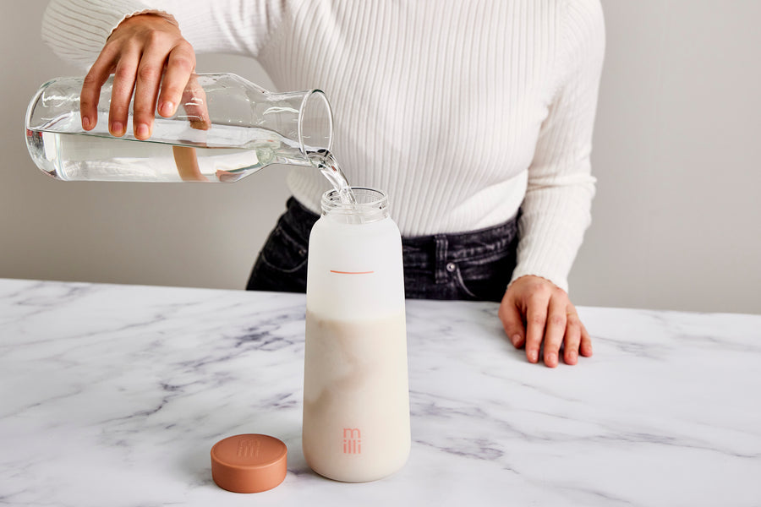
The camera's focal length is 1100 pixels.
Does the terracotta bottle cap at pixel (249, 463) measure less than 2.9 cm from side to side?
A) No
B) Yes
A
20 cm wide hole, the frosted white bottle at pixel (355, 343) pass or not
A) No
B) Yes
B
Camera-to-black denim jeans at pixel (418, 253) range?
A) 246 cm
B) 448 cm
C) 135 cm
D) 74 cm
C
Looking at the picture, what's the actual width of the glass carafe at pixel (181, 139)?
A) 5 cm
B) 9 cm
B
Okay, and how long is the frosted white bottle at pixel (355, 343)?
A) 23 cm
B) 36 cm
A
